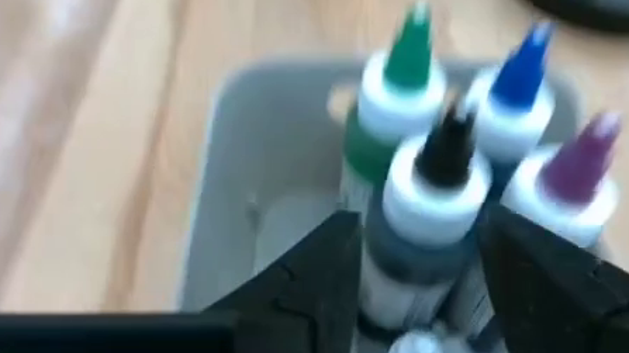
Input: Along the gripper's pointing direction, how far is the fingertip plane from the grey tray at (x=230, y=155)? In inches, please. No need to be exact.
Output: 3
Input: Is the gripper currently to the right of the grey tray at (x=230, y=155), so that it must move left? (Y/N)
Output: Y
